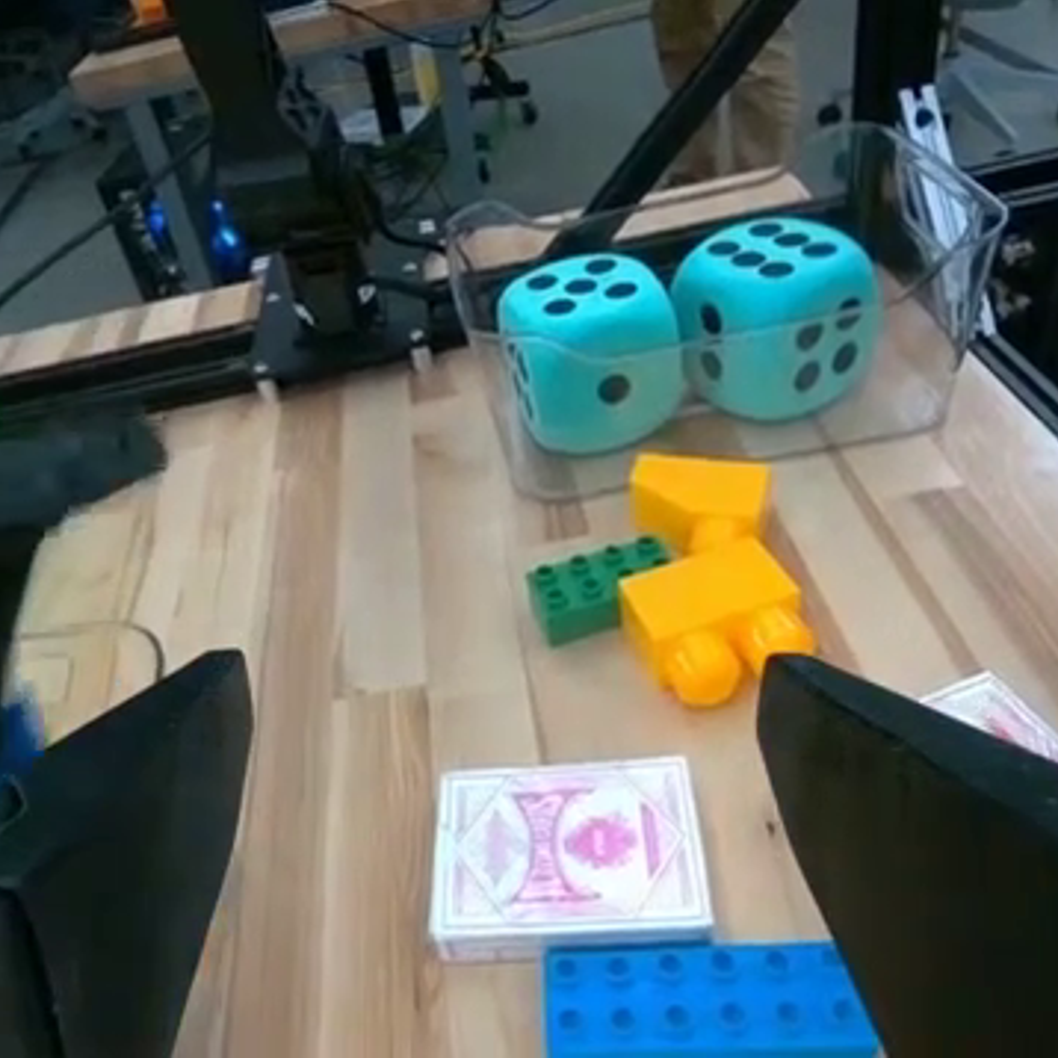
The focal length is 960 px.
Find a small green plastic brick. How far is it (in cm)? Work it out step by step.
Pixel: (577, 583)
Opposite edges: (591, 554), (615, 624)
Size in pixels = √((615 - 591)² + (624 - 554)²) = 74 px
Real size ≈ 3.3 cm
Depth = focal length × real size / size in pixels = 960 × 3.3 / 74 = 42.8 cm
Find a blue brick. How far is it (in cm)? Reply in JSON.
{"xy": [722, 1000], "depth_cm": 28.9}
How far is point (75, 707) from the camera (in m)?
0.462
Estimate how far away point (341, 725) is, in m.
0.420
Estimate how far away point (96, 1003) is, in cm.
6.8
